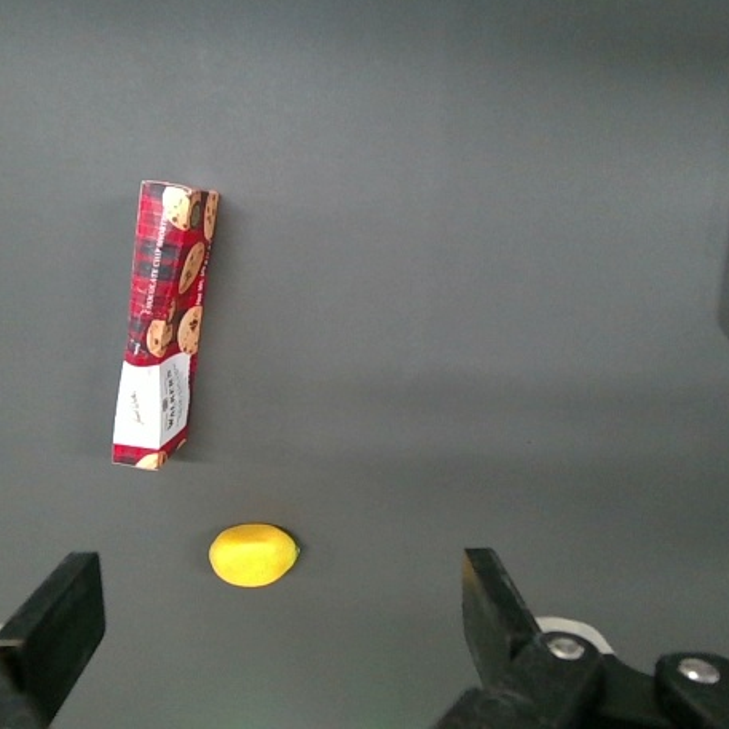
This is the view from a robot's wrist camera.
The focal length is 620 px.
**I'd like to know the distance between the small yellow fruit and the red cookie box.**
22.7cm

**What's the z-distance of the small yellow fruit from the camera?**
56.1cm

**What is the longest measurement of the small yellow fruit?**
8.3cm

**What depth would a depth sensor at the camera report for the red cookie box?**
48.6cm

